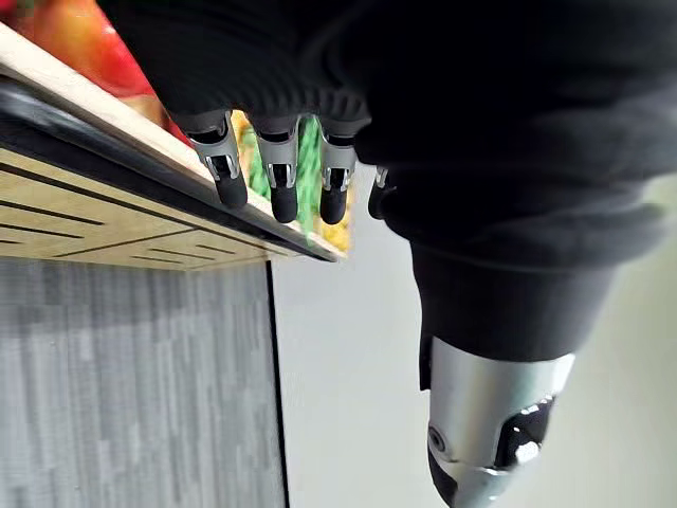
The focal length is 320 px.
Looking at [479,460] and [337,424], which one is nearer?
[479,460]

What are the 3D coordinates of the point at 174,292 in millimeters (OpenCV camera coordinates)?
(-541, 86, 1005)

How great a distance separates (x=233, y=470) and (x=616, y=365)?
5.452 ft

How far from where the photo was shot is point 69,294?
0.72 m

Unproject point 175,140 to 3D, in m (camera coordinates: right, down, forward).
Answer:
(-0.124, -0.090, 0.231)

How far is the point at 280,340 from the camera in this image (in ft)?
5.98

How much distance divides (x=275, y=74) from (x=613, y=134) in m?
0.06

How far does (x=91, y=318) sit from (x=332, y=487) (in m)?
1.66

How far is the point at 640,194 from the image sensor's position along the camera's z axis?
0.177 ft

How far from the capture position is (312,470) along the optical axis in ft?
6.13

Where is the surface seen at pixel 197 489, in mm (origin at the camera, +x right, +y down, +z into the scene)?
(-478, 715, 1027)

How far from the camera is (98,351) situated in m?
0.77

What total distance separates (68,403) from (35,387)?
0.268 ft

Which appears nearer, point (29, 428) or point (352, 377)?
point (29, 428)

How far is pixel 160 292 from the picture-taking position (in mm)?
955

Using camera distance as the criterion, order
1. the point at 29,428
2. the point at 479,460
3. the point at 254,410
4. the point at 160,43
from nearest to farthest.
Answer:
the point at 160,43, the point at 479,460, the point at 29,428, the point at 254,410

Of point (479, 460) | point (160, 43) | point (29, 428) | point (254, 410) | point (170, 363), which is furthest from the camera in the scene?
point (254, 410)

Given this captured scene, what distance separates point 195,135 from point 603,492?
2043 millimetres

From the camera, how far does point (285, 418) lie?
1.77 m

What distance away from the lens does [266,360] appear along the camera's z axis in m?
1.54

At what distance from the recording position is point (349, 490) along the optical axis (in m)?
1.83

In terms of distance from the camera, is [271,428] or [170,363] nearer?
[170,363]

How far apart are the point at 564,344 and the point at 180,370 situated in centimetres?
113.9
